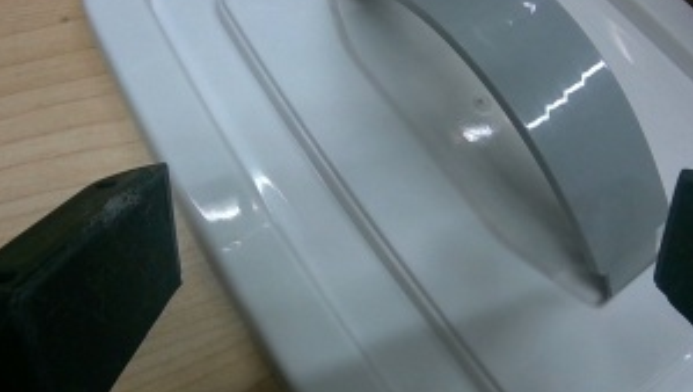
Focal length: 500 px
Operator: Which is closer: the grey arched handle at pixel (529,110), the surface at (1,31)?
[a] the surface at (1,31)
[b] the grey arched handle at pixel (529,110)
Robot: b
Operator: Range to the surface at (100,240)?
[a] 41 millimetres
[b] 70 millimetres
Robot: b
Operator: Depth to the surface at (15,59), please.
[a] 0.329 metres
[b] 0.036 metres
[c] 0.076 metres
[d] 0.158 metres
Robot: d
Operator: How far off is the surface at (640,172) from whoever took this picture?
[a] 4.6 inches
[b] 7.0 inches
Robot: a
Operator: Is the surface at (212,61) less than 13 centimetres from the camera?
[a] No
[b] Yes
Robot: a
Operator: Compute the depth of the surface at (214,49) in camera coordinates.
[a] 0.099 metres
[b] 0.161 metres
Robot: b
